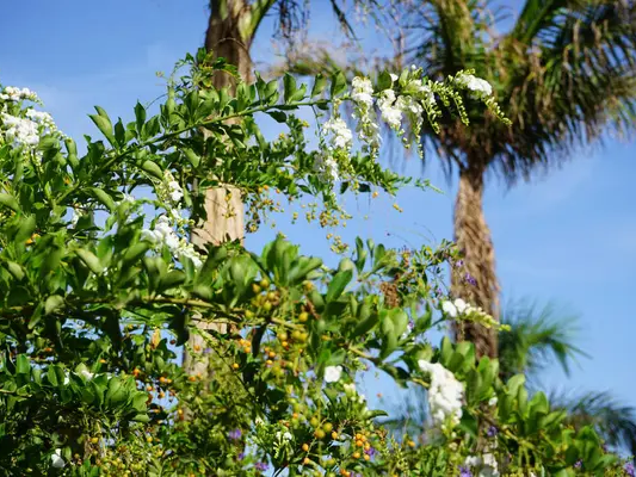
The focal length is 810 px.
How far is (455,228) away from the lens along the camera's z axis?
8.63 metres

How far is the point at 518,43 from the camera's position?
8.92 m

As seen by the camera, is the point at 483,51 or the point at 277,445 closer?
the point at 277,445

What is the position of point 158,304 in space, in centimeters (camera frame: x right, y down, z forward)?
(-31, 13, 158)

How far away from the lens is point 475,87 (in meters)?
2.32

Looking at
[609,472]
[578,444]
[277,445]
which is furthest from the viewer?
[609,472]

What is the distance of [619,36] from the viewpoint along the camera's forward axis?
28.4ft

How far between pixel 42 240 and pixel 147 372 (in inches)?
35.8

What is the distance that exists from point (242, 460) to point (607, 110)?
25.5 feet

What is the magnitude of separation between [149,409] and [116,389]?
390mm

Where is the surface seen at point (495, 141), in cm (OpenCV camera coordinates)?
(202, -111, 926)

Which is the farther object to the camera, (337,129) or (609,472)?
(609,472)

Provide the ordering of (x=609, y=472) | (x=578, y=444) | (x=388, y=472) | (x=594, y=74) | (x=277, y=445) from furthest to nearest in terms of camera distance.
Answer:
(x=594, y=74), (x=609, y=472), (x=277, y=445), (x=388, y=472), (x=578, y=444)

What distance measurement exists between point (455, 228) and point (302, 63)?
2.41 metres

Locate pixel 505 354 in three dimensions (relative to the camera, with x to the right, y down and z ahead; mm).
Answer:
(2088, 1297, 9077)

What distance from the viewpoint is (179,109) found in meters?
2.26

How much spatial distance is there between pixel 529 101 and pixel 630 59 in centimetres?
114

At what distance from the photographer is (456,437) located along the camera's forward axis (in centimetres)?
147

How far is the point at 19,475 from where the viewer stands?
212 centimetres

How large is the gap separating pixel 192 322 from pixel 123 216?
0.69m

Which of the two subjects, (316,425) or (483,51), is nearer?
(316,425)

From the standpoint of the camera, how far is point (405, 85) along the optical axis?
7.74ft

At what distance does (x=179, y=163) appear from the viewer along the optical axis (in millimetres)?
2608
